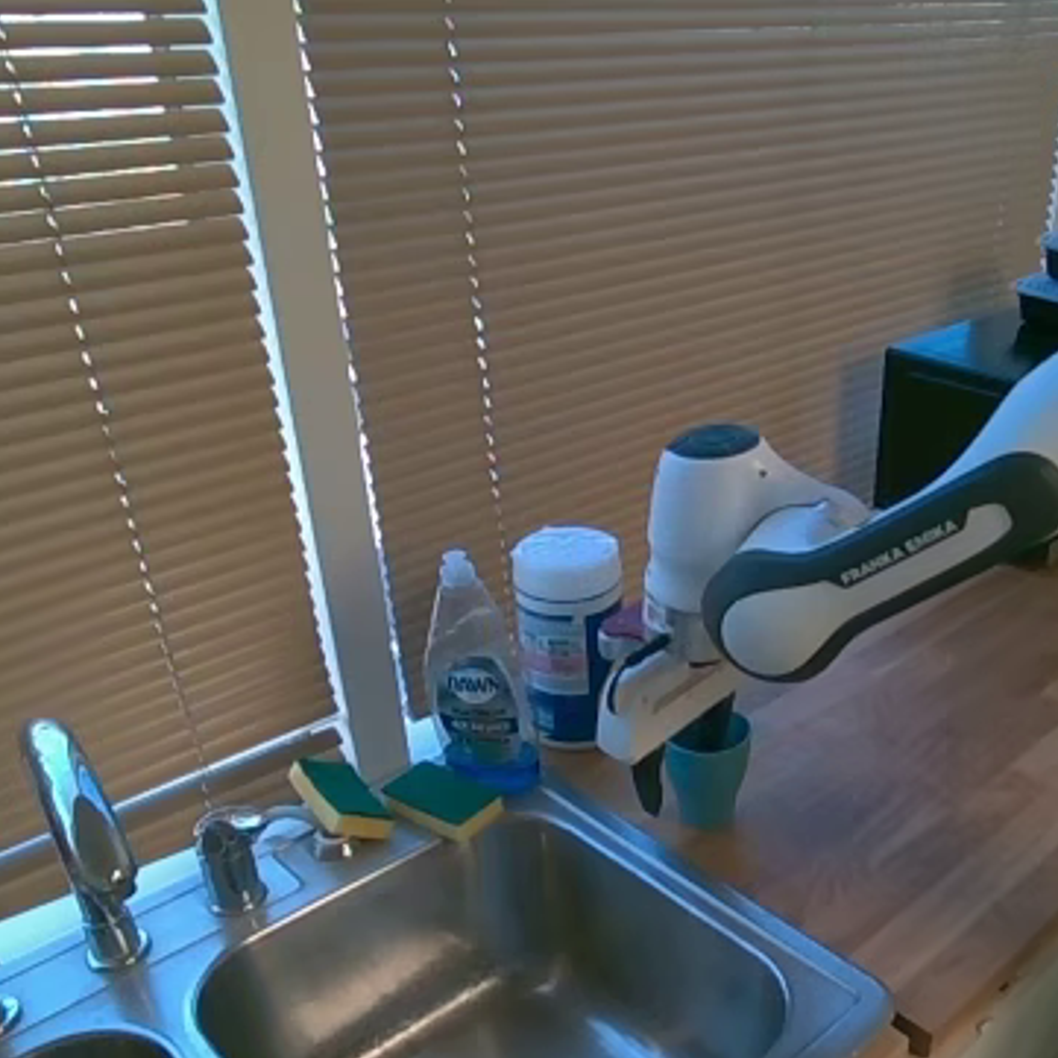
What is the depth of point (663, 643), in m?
0.940
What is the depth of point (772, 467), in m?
0.864
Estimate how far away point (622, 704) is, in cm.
92.8
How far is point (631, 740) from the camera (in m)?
0.941
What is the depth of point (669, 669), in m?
0.941
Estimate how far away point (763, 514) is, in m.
0.878
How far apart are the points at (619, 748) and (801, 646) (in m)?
0.213
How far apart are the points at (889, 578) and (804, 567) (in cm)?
5.6
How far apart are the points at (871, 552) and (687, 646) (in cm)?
22.2
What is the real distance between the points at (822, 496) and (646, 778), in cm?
29.7
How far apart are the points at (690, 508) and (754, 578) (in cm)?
10.4
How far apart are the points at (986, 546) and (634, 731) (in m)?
0.327
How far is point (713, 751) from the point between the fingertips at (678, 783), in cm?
4.4
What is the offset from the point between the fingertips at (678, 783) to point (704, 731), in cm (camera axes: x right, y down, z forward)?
2.4, -4.8, 0.4
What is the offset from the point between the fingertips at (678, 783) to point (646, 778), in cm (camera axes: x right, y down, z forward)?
-2.9, -1.1, -6.4
